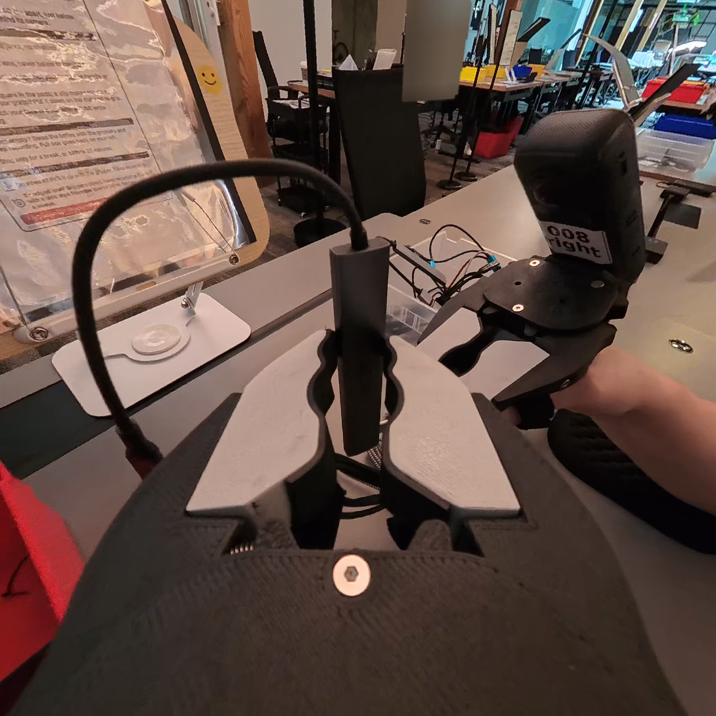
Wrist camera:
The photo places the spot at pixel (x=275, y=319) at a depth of 51.8 cm.
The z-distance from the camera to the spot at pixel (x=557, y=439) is 37.3 cm.
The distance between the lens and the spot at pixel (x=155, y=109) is 30.3 cm.
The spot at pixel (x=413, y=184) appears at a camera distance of 114.4 cm.
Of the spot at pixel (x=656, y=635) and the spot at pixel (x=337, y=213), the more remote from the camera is the spot at pixel (x=337, y=213).
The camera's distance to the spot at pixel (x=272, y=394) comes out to 9.4 cm.
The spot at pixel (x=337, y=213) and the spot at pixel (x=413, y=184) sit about 160.8 cm from each other.
